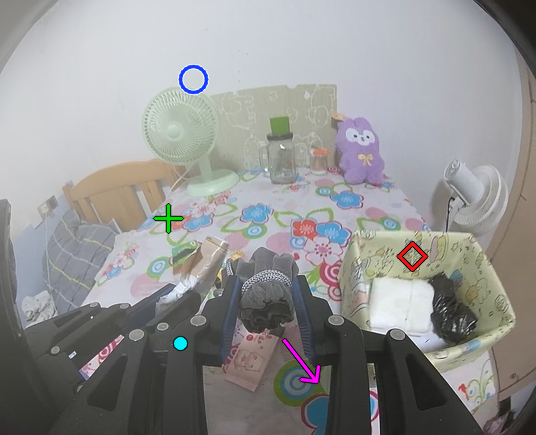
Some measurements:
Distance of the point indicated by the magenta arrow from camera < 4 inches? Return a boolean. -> False
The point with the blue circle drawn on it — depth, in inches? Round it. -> 20 inches
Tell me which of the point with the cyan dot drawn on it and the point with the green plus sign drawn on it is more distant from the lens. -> The point with the green plus sign drawn on it
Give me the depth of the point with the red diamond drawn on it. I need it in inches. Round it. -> 8 inches
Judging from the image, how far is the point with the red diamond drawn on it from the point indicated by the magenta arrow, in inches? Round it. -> 7 inches
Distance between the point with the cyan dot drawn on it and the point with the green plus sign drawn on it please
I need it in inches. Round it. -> 19 inches
